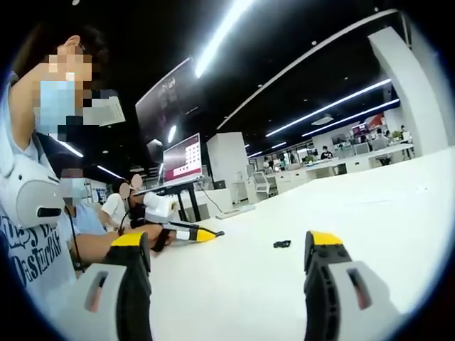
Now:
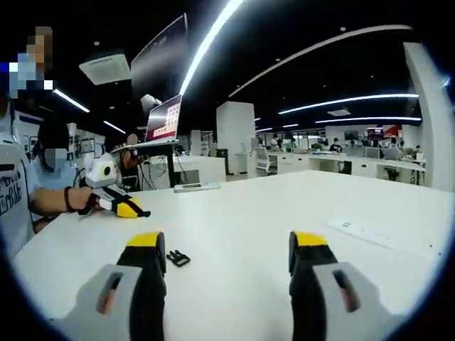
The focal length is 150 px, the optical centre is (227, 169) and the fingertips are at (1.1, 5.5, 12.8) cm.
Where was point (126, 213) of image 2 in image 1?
[205, 237]
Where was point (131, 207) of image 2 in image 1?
[207, 231]
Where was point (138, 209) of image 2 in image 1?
[213, 232]
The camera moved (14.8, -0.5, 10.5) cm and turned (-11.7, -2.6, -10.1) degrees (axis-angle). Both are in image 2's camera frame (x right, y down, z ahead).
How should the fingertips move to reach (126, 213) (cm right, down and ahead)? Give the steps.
Same point in image 1: (205, 237)
Lens distortion: too large to triangulate
Estimated depth: about 25.9 cm
Right of the camera: about -21.6 cm
Down from the camera: about 9.5 cm
From the fingertips = (right, down, depth) - fingertips = (-21.6, 9.5, 25.9) - (1.1, 5.5, 12.8) = (-22.7, 4.0, 13.1) cm
Would closing now pinch that exact spot? no
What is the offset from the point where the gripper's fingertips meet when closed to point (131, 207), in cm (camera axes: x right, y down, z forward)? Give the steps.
Same point in image 1: (207, 231)
Lens distortion: too large to triangulate
Estimated depth: about 27.2 cm
Right of the camera: about -20.9 cm
Down from the camera: about 8.3 cm
From the fingertips = (right, down, depth) - fingertips = (-20.9, 8.3, 27.2) - (1.1, 5.5, 12.8) = (-22.0, 2.8, 14.4) cm
Would closing now pinch that exact spot? no
